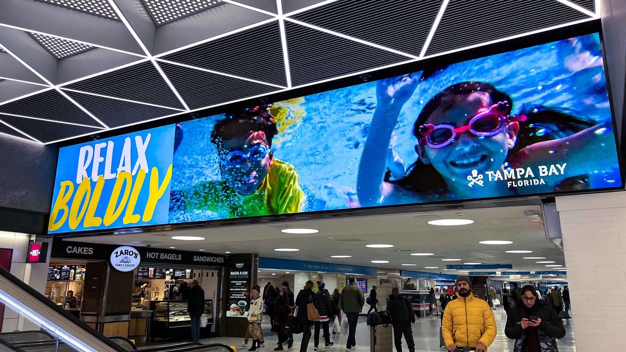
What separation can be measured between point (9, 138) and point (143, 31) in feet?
16.9

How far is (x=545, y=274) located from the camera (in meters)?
31.2

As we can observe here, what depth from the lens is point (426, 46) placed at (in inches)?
198

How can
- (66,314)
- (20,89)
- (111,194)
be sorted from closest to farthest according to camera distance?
(66,314)
(20,89)
(111,194)

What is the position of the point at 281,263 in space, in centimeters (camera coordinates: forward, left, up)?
(1770, 127, -353)

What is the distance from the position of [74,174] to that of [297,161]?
506 cm

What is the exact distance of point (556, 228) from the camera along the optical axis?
14.9 feet

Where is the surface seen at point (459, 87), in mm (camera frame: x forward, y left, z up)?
(5115, -1709, 1032)

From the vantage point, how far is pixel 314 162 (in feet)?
19.5

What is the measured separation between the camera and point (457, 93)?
201 inches

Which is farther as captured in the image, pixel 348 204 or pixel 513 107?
pixel 348 204

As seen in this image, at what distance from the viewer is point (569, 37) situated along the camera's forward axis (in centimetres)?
464

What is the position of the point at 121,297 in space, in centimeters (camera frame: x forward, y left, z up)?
(1212, 529, -335)

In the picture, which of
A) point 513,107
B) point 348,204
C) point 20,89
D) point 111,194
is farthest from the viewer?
point 111,194

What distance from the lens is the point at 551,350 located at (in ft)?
14.4

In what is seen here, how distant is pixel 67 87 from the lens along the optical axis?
6258 millimetres

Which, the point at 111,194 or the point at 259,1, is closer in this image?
the point at 259,1

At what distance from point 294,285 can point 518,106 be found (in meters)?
22.2

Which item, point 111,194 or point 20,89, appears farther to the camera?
point 111,194

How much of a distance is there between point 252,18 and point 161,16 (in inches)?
47.5

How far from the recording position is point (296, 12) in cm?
454

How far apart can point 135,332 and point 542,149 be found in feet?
42.4

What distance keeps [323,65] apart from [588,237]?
11.4 ft
